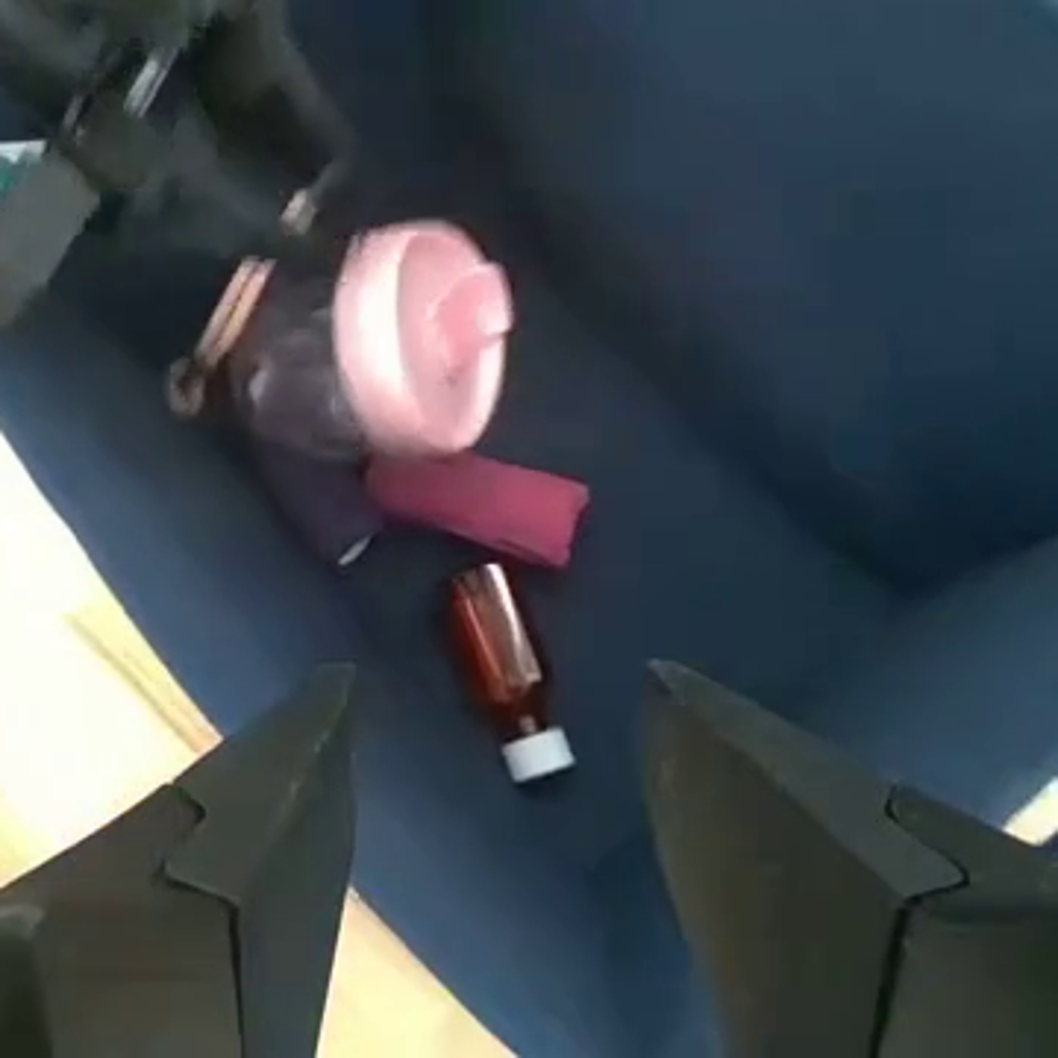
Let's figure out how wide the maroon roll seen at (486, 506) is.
approx. 43 mm
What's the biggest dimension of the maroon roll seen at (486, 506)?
approx. 108 mm
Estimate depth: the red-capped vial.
approx. 444 mm
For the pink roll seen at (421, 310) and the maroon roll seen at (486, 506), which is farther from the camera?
the maroon roll
